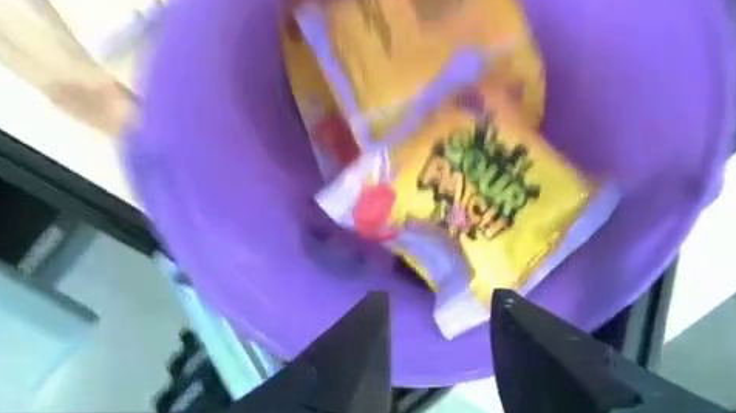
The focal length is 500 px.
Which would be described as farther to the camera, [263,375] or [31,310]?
[31,310]

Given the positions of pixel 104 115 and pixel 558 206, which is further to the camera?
pixel 104 115

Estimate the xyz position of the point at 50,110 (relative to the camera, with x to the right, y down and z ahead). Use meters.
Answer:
(-0.136, -0.041, 0.225)

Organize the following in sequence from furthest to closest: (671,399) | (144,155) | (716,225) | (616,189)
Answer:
(716,225)
(616,189)
(144,155)
(671,399)

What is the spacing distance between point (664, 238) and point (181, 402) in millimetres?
371

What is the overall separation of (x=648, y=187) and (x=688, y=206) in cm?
1.4

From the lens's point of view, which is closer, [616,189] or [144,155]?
[144,155]

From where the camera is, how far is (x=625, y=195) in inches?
6.01

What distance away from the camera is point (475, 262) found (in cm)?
15.9

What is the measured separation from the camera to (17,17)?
0.21 meters

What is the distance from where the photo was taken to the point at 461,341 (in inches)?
6.34

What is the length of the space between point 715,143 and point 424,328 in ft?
0.33

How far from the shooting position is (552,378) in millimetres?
71

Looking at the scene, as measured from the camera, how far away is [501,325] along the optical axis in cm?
9.3

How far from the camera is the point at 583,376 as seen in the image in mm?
64

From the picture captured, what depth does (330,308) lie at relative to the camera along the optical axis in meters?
0.16

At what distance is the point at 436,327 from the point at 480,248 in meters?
0.03

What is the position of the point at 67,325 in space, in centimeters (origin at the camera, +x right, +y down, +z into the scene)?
(-28.7, 11.4, 49.4)

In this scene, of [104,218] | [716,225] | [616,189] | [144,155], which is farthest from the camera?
[716,225]

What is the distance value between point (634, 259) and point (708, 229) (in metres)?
0.17

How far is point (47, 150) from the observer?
0.765 feet

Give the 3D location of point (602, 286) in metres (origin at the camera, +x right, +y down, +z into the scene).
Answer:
(0.071, 0.025, 0.148)

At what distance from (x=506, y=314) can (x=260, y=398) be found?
49 mm
